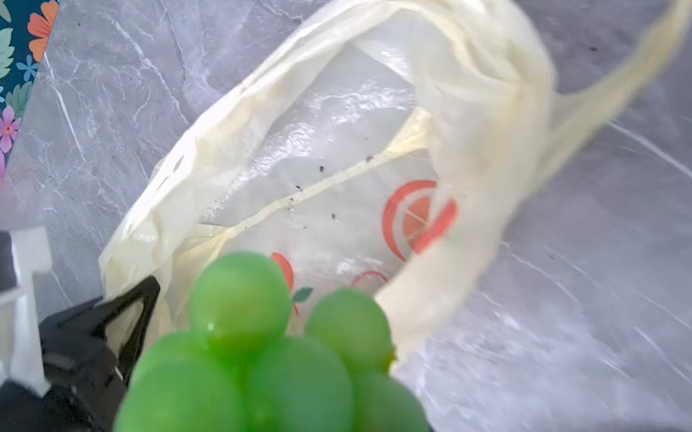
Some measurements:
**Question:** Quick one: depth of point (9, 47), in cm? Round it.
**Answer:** I'd say 55 cm.

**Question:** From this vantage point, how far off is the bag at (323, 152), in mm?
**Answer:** It's about 382 mm away.

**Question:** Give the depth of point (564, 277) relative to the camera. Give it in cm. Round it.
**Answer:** I'd estimate 32 cm.

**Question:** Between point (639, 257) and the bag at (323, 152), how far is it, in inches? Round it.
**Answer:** It's about 9 in.

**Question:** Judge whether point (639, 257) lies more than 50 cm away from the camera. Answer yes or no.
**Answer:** No

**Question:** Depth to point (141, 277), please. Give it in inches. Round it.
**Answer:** 12 in or so.

